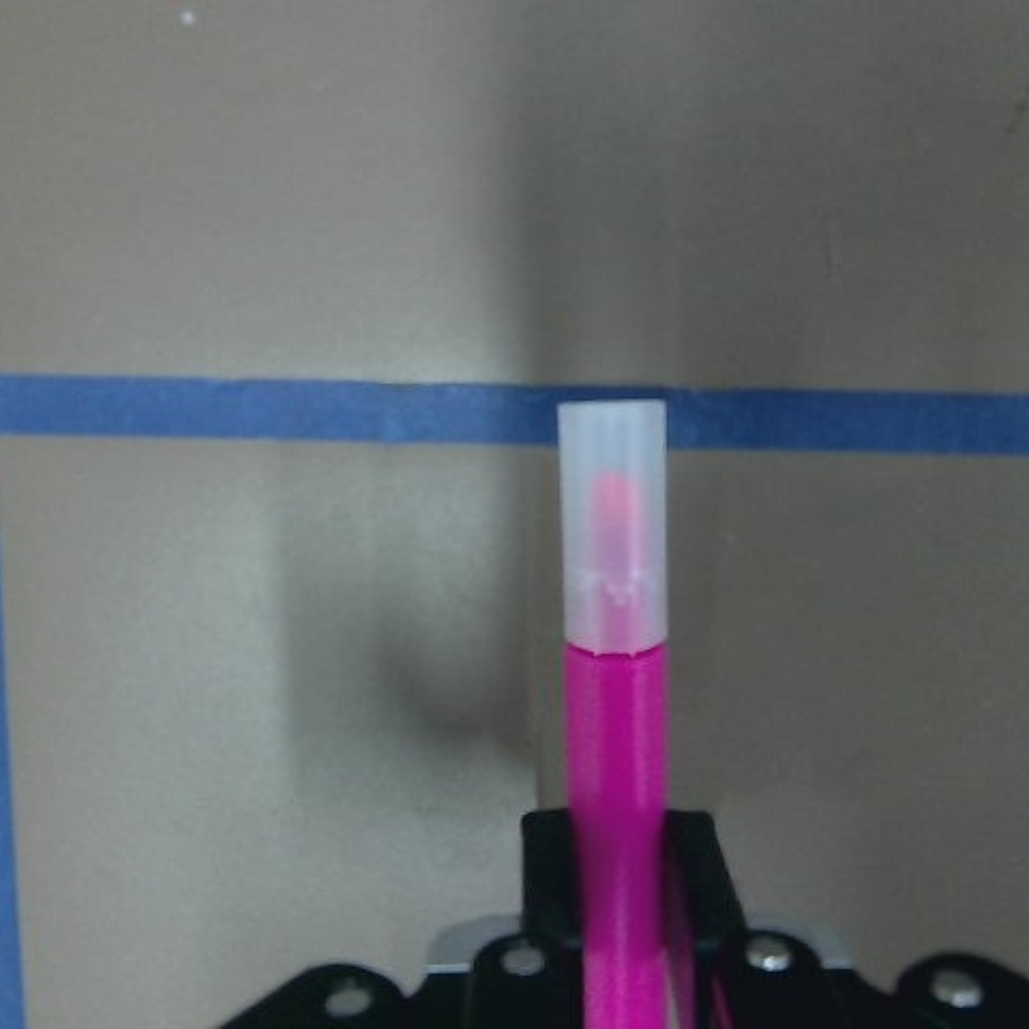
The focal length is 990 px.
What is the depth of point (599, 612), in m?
0.15
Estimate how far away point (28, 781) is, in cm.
18.7
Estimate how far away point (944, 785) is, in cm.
18.3
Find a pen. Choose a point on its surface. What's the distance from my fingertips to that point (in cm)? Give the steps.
Where the fingertips would meet: at (616, 874), depth: about 16.0 cm
Pen: at (612, 440), depth: about 14.6 cm
Forward = object depth - fingertip depth = 14.6 - 16.0 = -1.4 cm
Right of the fingertips: about -0.2 cm
Down from the fingertips: about -6.9 cm
Straight-line distance = sqrt(forward^2 + right^2 + down^2) = sqrt((-1.4)^2 + (-0.2)^2 + (-6.9)^2) = 7.0 cm
